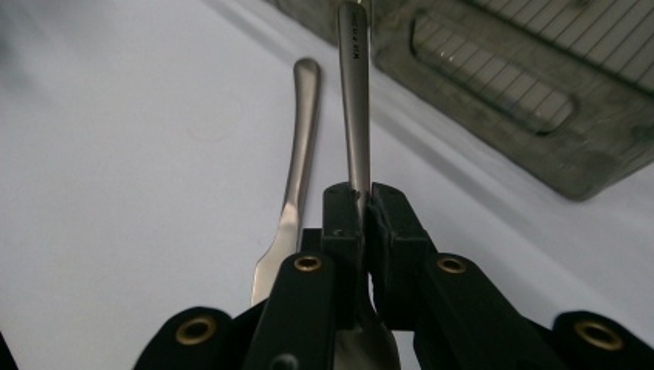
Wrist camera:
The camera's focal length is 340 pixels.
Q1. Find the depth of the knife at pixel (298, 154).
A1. 0.201 m.

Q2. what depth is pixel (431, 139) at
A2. 0.196 m.

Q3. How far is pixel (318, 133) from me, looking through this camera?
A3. 0.207 m.

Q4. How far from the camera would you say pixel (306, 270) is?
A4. 0.067 m.

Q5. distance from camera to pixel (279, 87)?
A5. 0.226 m.

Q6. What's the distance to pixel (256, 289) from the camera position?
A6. 0.175 m.

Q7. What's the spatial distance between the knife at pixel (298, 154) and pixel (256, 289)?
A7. 0.079 m.

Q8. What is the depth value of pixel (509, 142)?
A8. 0.174 m.

